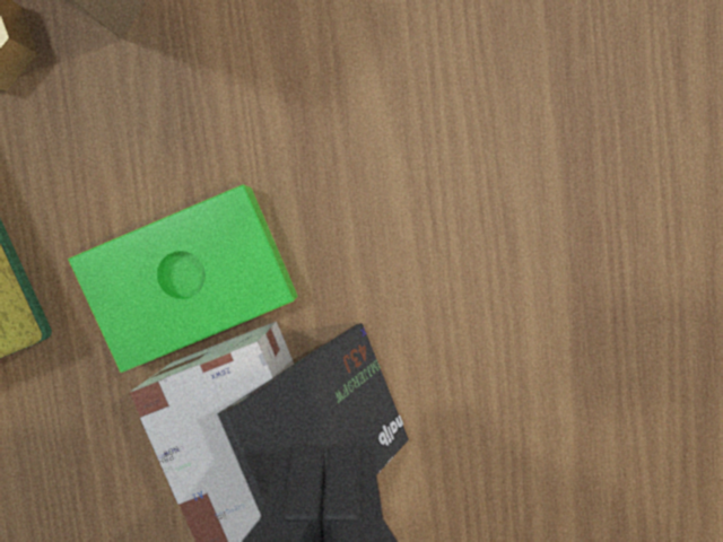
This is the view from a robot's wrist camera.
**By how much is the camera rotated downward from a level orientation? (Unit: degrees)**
86

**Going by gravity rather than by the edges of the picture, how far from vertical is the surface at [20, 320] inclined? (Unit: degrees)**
0

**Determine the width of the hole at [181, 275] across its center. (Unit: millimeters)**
18

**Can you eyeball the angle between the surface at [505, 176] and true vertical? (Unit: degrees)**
90

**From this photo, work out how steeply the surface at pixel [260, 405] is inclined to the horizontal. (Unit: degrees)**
53

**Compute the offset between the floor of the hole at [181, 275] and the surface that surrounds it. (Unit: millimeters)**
7

